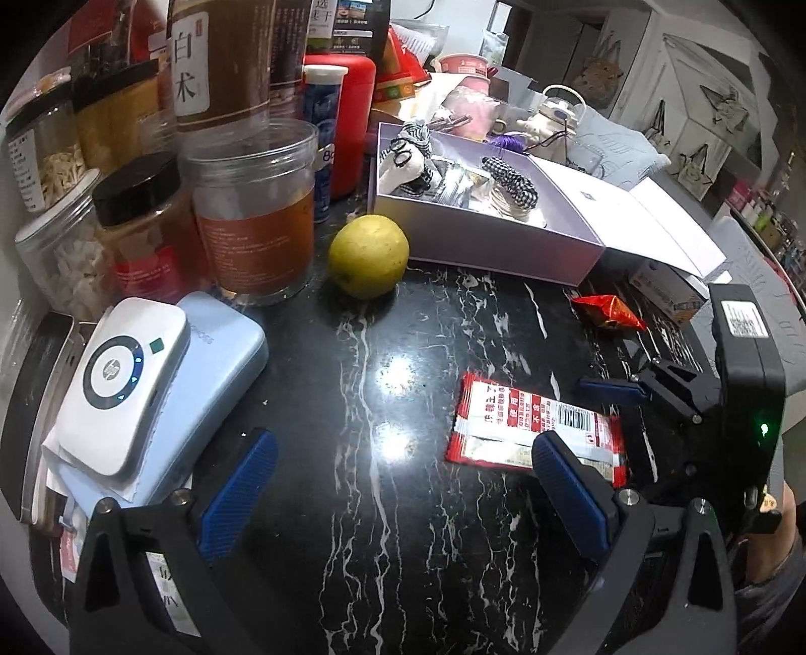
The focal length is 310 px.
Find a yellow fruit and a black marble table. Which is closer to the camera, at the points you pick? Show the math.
Yellow fruit: at (368, 254), depth ~ 18.6 cm
Black marble table: at (383, 504), depth ~ 14.6 cm
Comparison: 14.6 < 18.6
Answer: black marble table
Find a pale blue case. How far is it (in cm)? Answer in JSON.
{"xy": [220, 346], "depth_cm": 14.7}
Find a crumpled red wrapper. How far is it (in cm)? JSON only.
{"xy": [607, 309], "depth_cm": 23.4}
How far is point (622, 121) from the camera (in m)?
1.20
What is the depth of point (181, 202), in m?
0.13
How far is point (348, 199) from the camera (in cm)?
30.0
